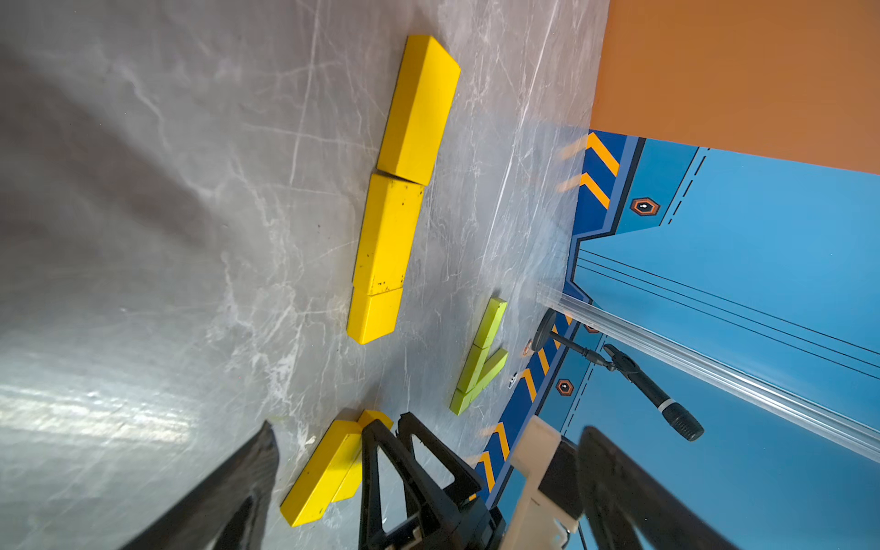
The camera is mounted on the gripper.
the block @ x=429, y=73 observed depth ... 146 mm
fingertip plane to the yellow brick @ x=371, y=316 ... 85 mm
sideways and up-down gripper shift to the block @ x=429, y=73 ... Left by 1 mm; up by 100 mm
